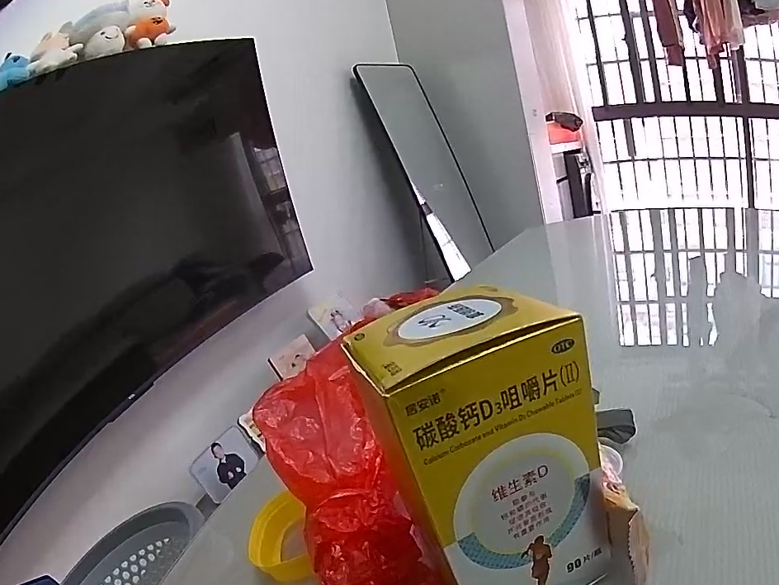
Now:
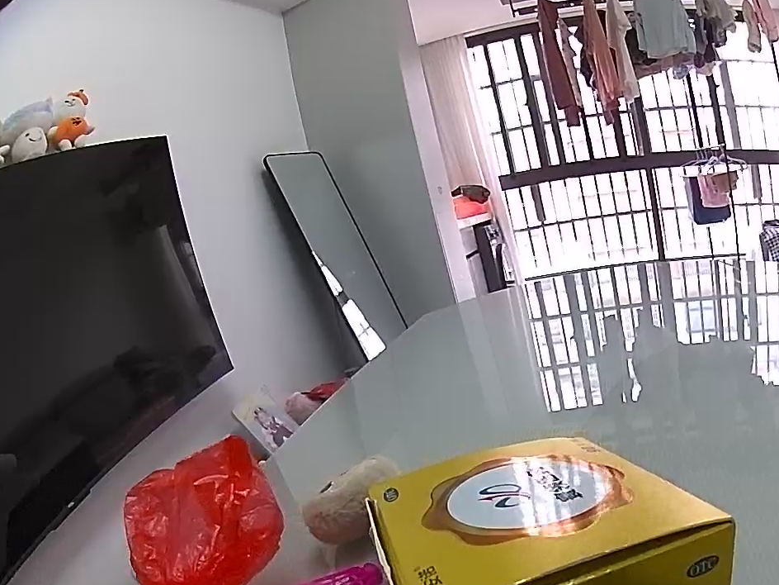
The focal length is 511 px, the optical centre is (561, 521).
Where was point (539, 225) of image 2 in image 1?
[629, 159]
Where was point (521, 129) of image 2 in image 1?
[617, 63]
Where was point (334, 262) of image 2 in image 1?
[421, 174]
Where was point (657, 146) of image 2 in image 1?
[756, 96]
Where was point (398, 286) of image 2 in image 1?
[485, 204]
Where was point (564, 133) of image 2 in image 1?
[661, 72]
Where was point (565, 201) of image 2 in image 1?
[658, 139]
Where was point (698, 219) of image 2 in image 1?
out of view
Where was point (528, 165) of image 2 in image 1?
[622, 99]
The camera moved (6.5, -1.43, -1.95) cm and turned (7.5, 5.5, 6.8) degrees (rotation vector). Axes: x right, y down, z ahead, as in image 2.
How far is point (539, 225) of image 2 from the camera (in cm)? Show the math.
Match in image 1: (629, 159)
Lens distortion: too large to triangulate
Depth ≈ 343.8 cm
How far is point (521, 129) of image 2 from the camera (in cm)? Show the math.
Match in image 1: (617, 63)
Lens distortion: too large to triangulate
Depth ≈ 297.3 cm
